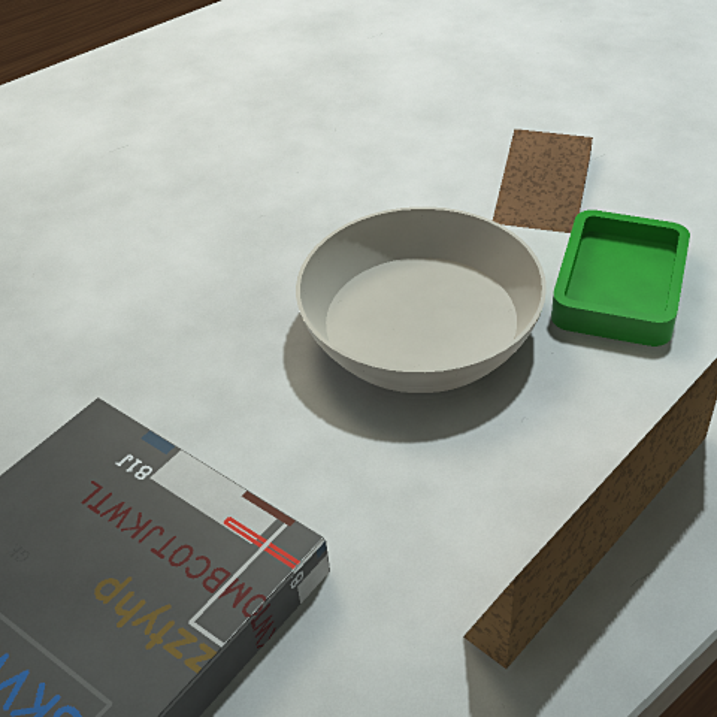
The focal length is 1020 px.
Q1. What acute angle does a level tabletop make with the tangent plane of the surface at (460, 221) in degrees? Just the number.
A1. 74

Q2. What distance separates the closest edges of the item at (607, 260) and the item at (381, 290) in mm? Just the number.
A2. 8

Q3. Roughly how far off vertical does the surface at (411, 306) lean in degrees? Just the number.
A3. 90

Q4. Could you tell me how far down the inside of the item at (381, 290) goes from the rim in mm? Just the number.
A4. 24

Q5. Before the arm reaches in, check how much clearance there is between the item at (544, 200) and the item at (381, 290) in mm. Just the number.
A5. 38

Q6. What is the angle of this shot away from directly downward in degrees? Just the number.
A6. 45

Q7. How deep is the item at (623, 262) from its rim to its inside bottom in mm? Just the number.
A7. 11

